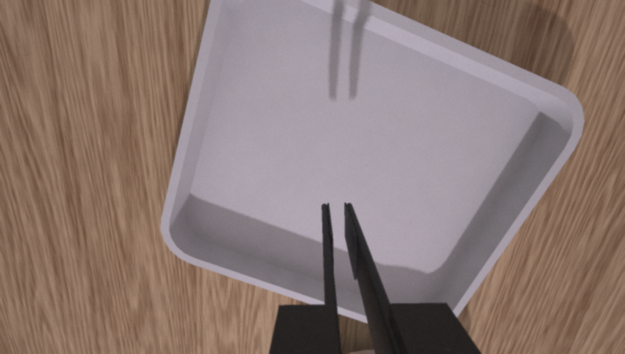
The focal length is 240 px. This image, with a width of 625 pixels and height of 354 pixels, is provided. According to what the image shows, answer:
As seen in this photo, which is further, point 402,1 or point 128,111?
point 128,111

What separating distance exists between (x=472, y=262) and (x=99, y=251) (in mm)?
304

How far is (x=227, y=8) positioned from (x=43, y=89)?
0.490 ft

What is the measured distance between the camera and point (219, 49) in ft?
0.488

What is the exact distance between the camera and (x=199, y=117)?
0.156 metres

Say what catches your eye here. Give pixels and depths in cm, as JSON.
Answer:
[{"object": "tray", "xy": [362, 139], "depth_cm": 17.1}]

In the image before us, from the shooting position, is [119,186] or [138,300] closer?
[119,186]

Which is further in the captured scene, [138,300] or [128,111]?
[138,300]

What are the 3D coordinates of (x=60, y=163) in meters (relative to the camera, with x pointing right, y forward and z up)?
(-0.194, 0.186, 0.010)

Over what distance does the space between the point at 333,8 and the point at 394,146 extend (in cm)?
9.5

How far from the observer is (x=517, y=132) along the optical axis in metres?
0.167

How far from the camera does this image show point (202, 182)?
0.602 feet

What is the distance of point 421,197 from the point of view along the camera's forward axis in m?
0.182

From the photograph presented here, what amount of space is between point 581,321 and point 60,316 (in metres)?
0.474

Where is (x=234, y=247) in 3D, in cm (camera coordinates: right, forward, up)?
(-6.4, 19.8, -5.8)

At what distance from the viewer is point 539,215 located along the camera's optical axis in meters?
0.186

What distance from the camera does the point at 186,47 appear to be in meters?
0.161

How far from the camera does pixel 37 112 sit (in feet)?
0.576
